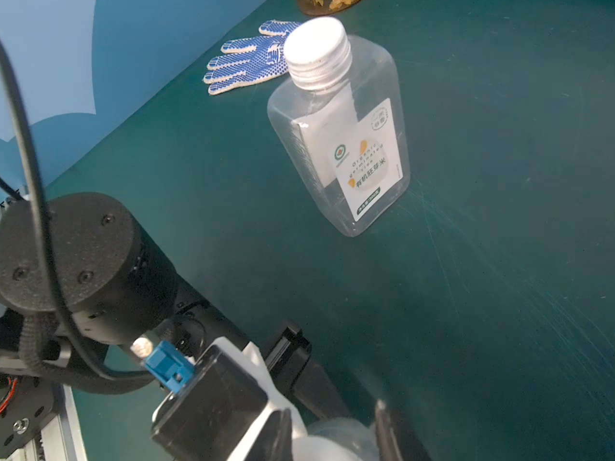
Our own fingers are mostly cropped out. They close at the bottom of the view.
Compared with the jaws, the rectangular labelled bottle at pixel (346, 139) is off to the right.
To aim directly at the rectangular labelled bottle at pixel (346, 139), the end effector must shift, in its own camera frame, up.
